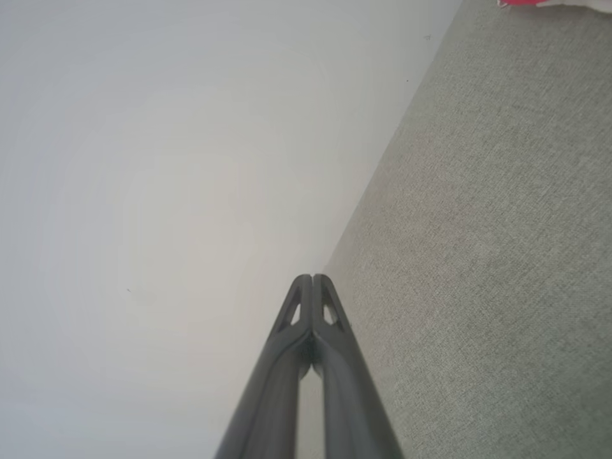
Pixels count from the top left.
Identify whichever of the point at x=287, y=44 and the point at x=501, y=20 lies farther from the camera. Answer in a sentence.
Of the point at x=287, y=44 and the point at x=501, y=20, the camera is farther from the point at x=287, y=44.
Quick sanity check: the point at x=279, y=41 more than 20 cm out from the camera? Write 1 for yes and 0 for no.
1
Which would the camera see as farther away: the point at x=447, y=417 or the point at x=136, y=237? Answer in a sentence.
Measured from the camera, the farther of the point at x=447, y=417 and the point at x=136, y=237 is the point at x=136, y=237.
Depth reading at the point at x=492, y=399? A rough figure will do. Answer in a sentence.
Measured from the camera, the point at x=492, y=399 is 15 cm away.
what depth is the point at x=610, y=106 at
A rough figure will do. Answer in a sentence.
The point at x=610, y=106 lies at roughly 13 cm from the camera.
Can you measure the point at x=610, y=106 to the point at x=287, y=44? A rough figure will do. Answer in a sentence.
The segment joining the point at x=610, y=106 and the point at x=287, y=44 has a length of 44 cm.
